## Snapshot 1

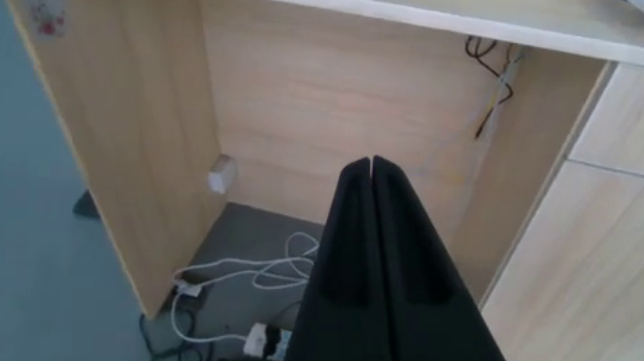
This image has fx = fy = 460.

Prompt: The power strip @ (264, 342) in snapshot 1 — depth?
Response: 1.18 m.

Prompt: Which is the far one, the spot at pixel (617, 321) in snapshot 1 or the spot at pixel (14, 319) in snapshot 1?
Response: The spot at pixel (14, 319) in snapshot 1.

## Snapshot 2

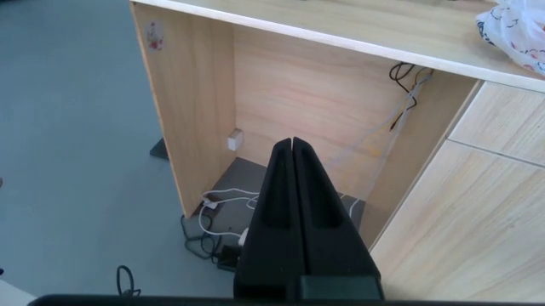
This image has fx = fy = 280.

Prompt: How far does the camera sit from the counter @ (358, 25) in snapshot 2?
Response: 0.58 m.

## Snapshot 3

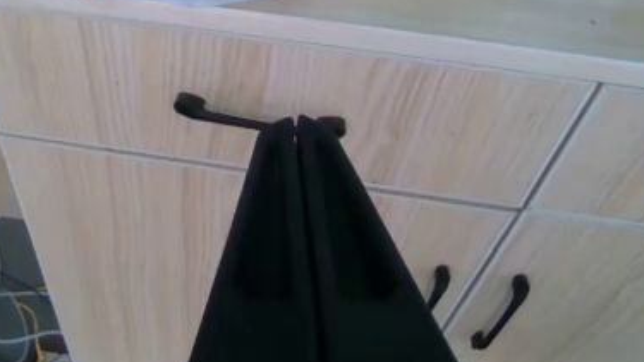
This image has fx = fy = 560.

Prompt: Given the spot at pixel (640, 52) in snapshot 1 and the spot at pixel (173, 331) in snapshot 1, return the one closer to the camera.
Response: The spot at pixel (640, 52) in snapshot 1.

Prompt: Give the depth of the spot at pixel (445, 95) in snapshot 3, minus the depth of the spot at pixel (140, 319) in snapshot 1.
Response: -0.85 m.

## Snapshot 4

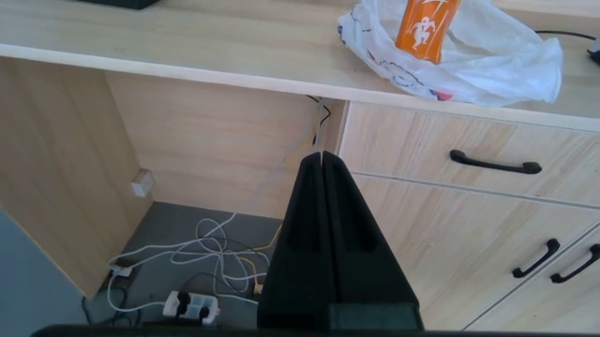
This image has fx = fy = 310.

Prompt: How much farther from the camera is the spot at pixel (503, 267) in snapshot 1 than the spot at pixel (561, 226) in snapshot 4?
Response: 0.16 m.

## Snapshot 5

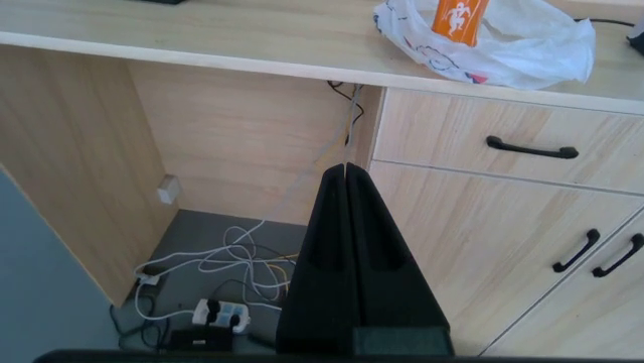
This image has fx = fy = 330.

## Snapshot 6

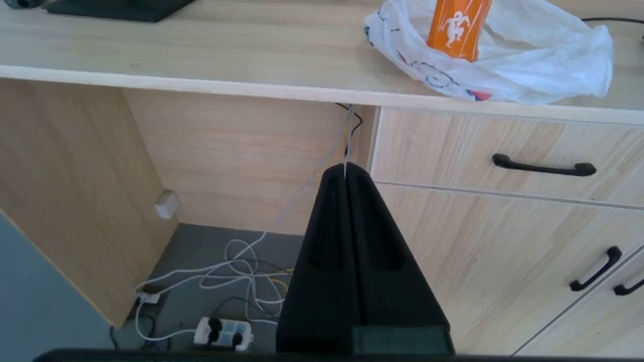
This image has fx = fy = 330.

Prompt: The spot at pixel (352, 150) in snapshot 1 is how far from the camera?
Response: 1.26 m.

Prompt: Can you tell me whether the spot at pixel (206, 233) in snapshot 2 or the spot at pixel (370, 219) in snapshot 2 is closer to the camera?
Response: The spot at pixel (370, 219) in snapshot 2.

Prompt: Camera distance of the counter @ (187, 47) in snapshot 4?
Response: 0.47 m.

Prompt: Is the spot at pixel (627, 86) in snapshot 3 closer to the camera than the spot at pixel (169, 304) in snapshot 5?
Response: Yep.

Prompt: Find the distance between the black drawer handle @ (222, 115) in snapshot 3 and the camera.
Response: 0.42 m.

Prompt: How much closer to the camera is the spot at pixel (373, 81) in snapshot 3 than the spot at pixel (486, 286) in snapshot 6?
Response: 0.27 m.

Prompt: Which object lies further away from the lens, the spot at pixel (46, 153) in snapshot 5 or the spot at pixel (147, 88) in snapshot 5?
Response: The spot at pixel (147, 88) in snapshot 5.

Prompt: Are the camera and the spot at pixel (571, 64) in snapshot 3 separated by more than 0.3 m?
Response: Yep.

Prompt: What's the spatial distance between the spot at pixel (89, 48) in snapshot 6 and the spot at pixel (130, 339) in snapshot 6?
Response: 1.00 m.

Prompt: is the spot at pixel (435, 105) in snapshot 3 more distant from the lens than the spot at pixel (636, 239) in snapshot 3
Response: Nope.

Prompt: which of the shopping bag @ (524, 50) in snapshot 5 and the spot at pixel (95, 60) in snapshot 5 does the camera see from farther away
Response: The spot at pixel (95, 60) in snapshot 5.

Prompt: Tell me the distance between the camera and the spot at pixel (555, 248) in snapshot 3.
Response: 0.54 m.

